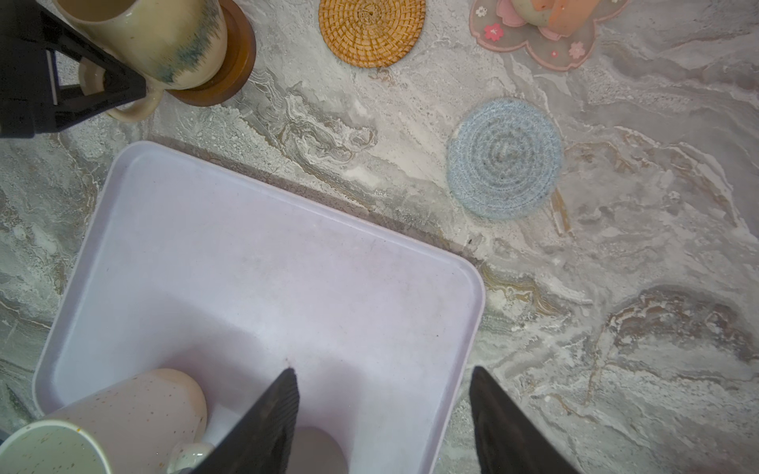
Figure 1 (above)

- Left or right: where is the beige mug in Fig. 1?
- left
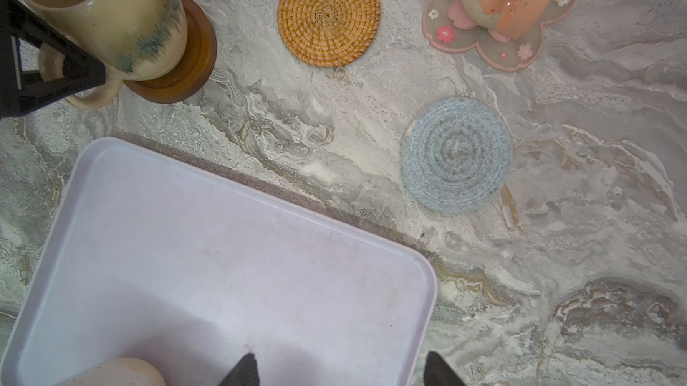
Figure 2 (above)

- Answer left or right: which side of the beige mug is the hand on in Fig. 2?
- right
